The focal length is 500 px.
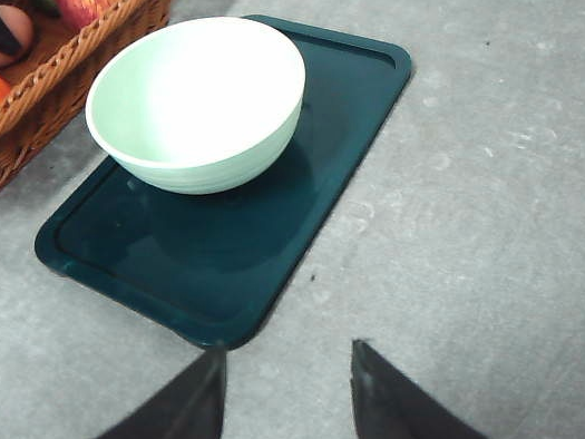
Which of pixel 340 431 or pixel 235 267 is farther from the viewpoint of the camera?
pixel 235 267

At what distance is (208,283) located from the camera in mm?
294

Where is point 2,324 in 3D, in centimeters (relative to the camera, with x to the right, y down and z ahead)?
(-17.2, 6.3, 29.7)

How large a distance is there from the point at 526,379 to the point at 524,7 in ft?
1.010

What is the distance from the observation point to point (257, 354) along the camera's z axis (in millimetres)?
271

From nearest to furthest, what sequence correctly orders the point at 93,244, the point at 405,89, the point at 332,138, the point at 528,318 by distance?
the point at 528,318 < the point at 93,244 < the point at 332,138 < the point at 405,89

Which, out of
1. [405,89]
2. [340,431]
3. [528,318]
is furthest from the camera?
[405,89]

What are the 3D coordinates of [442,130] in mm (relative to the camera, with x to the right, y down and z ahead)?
(103, -60, 349)

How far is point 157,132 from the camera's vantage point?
347 millimetres

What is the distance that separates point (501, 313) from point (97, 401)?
22.0 cm

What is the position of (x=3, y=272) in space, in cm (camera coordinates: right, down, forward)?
(-18.3, 3.4, 31.9)

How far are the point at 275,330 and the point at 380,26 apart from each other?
27.6 centimetres

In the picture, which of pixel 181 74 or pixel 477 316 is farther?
pixel 181 74

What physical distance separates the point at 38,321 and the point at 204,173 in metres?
0.134

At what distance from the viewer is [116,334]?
28.5cm

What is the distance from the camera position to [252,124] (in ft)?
1.147

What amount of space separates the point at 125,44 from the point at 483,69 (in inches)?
10.80

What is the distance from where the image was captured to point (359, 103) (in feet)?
1.204

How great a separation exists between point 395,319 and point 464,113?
165 mm

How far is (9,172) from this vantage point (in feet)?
1.176

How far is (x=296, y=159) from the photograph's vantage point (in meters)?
0.344

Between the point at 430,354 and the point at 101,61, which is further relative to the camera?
the point at 101,61

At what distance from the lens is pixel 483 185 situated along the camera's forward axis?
0.319 metres
